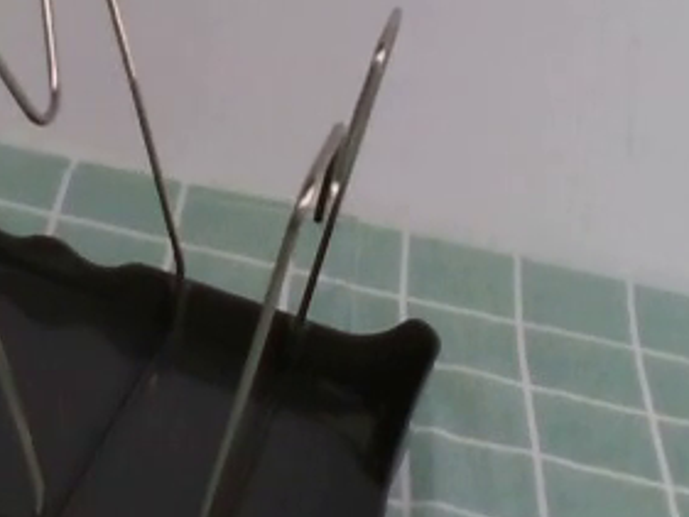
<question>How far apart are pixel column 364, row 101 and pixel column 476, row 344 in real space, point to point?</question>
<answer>111 mm</answer>
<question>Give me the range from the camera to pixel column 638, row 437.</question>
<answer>588 mm</answer>
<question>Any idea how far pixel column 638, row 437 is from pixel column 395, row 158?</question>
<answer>154 mm</answer>
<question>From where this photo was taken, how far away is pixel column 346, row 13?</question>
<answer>603 mm</answer>
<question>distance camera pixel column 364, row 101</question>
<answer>623 mm</answer>
